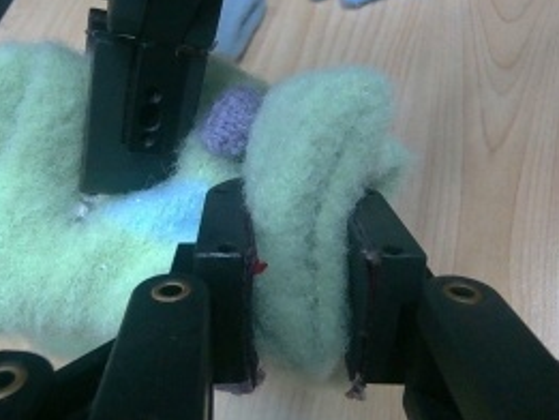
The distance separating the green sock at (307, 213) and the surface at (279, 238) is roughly 0.7 cm.
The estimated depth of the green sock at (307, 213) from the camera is 8.4 cm.
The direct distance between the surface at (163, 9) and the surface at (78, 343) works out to 7.2 cm.
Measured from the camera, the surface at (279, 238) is 8.4 cm away.
